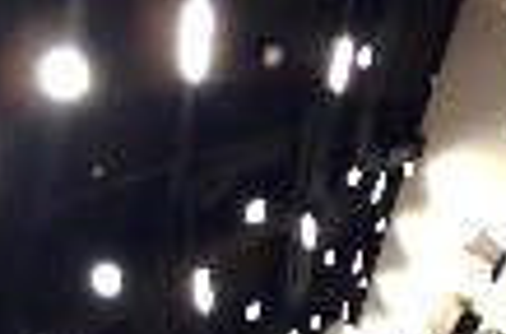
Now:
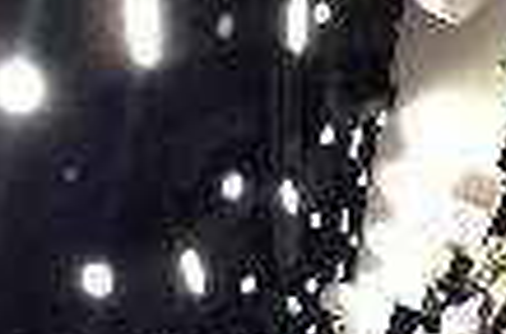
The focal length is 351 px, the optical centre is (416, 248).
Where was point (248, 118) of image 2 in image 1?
[281, 148]
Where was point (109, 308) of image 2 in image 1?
[113, 310]
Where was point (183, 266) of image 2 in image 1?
[193, 282]
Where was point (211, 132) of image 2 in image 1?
[240, 155]
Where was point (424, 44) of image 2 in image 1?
[457, 100]
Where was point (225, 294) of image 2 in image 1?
[228, 317]
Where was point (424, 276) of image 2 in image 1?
[430, 327]
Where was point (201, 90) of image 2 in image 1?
[239, 114]
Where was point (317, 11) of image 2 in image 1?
[360, 50]
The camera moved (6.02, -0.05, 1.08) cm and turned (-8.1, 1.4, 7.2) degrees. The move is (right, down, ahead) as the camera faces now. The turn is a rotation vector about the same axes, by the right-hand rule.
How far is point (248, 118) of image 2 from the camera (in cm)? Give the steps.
Same point in image 1: (281, 148)
Lens distortion: too large to triangulate
Depth by eye: about 386.6 cm
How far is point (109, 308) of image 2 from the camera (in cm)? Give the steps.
Same point in image 1: (113, 310)
Lens distortion: too large to triangulate
Depth by eye: about 302.4 cm
